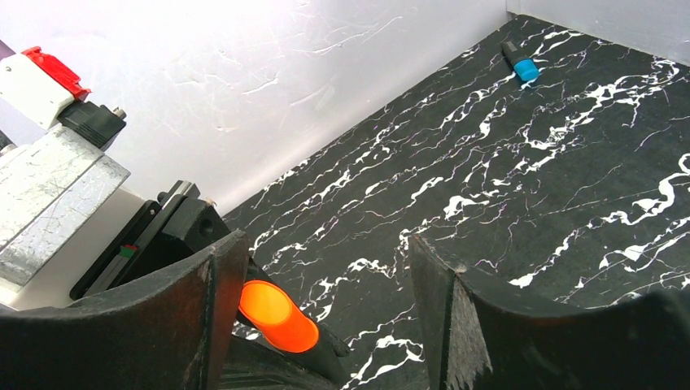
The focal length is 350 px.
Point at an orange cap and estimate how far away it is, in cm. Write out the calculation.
Position in the image: (269, 309)
Edge pixels: (262, 331), (292, 302)
Size in the image = sqrt((292 - 262)^2 + (331 - 302)^2) = 42 px
Actual size: about 1.7 cm
Depth = focal length * actual size / size in the image = 350 * 1.7 / 42 = 14.2 cm
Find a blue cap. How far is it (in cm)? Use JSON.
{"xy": [526, 68], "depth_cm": 53.6}
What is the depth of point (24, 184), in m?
0.093
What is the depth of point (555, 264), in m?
0.373
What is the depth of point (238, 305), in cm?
14.8
